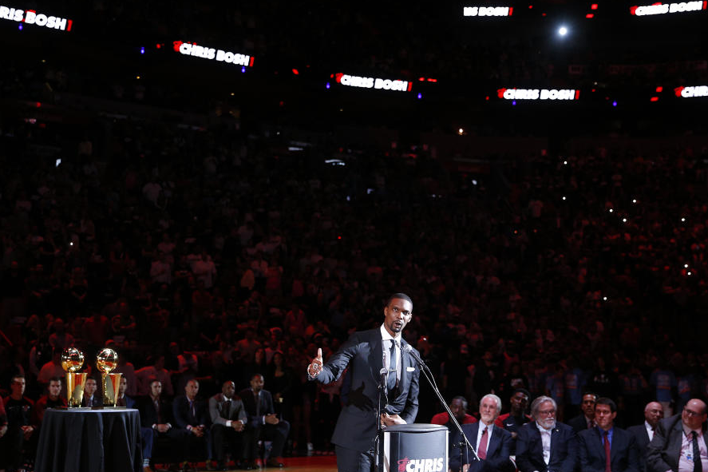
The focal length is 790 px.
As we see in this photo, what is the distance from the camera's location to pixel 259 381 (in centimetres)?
1171

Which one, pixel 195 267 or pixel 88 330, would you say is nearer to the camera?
pixel 88 330

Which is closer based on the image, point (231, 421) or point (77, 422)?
point (77, 422)

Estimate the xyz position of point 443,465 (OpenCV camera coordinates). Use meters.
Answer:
(0.53, 1.35, 4.68)

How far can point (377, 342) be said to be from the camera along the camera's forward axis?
543 centimetres

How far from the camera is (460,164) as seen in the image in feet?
101

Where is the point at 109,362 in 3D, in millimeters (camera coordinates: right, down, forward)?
(-1918, 990, 6217)

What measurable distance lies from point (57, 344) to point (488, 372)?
7319 mm

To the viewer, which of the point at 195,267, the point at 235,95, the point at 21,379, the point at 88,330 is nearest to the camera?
the point at 21,379

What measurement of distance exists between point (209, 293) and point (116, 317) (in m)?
2.66

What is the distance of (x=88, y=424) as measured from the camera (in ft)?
18.8

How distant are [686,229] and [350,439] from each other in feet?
63.4

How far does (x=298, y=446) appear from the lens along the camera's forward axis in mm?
13089

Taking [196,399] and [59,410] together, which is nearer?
[59,410]

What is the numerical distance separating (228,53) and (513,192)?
10.1m

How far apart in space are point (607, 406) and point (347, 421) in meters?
4.27

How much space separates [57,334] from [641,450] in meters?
8.36

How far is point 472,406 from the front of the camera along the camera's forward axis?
549 inches

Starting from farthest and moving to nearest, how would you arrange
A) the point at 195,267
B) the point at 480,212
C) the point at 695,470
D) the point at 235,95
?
the point at 235,95, the point at 480,212, the point at 195,267, the point at 695,470

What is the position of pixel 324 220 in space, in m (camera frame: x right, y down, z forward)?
(-0.75, -0.41, 20.15)

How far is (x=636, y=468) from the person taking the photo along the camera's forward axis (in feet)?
28.0

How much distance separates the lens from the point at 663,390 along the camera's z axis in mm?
14114

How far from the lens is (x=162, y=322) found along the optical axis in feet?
44.3
